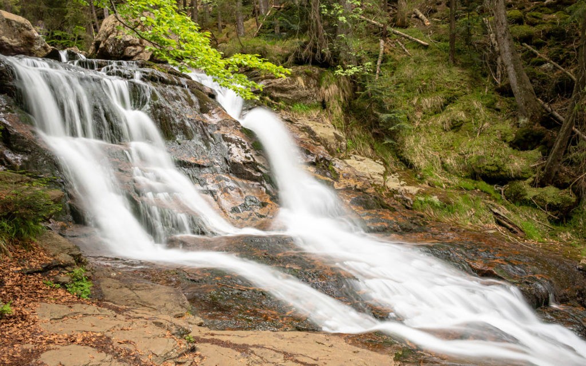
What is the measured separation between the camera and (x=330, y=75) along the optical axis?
13602mm

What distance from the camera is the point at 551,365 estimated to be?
4324 millimetres

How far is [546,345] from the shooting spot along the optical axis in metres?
4.79

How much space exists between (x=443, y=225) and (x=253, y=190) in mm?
5186

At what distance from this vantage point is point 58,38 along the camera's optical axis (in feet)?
70.3

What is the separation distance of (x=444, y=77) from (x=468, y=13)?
11.7 ft

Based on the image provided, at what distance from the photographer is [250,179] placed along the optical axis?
918 centimetres

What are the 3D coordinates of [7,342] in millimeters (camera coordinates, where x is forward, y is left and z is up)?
(2586, 2160, -1211)

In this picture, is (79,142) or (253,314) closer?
(253,314)

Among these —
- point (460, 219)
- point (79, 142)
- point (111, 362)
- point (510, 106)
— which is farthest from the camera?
point (510, 106)

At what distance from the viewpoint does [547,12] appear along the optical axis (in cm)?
1495

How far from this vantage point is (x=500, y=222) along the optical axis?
9484 mm

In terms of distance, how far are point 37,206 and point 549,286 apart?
826 centimetres

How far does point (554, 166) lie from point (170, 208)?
1037 cm

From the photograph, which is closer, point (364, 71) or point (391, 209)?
point (391, 209)

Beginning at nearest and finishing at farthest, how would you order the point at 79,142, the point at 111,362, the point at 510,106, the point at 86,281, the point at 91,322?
the point at 111,362 → the point at 91,322 → the point at 86,281 → the point at 79,142 → the point at 510,106

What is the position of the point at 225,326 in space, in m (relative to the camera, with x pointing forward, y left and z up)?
(3.82, 0.76, -1.61)

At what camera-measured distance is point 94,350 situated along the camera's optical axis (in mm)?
2615

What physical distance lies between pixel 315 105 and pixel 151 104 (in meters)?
5.84

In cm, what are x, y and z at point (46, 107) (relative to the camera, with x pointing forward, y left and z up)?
(779, 563, 173)

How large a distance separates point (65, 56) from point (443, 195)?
45.8 feet

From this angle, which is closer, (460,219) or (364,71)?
(460,219)

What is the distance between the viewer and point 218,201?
8.21 m
